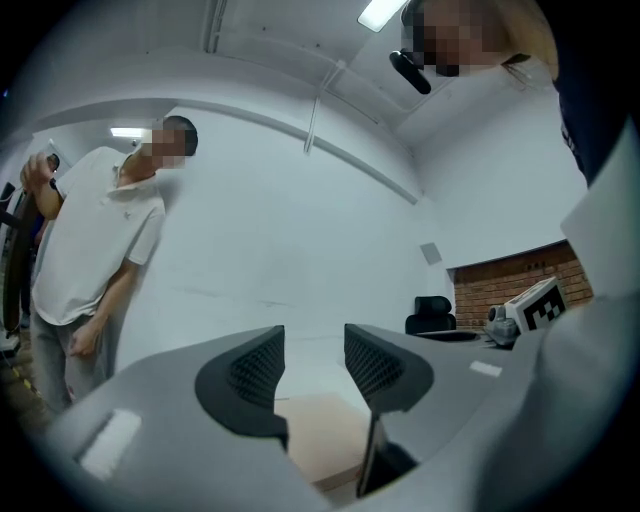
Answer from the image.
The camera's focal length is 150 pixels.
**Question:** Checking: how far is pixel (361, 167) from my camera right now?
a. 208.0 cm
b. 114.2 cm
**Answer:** b

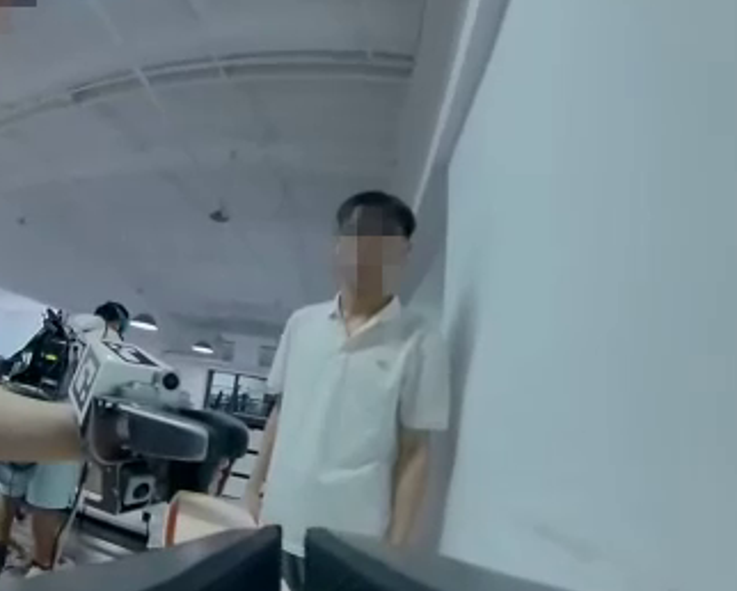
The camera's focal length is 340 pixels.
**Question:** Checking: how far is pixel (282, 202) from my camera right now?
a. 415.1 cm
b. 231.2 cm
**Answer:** a

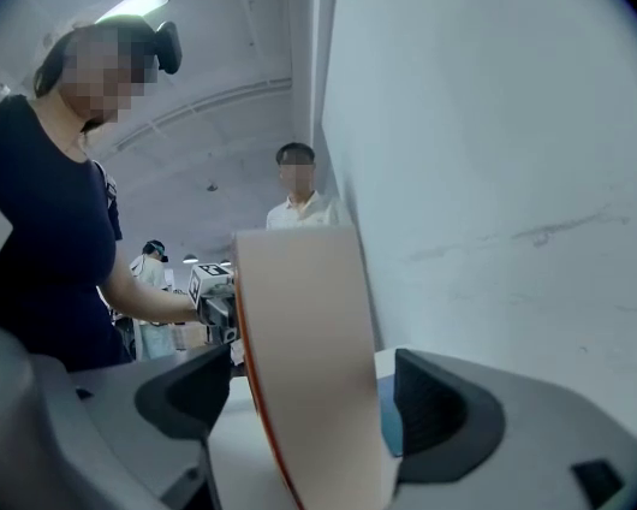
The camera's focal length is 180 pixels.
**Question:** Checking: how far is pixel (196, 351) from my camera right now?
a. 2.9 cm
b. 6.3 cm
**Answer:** b

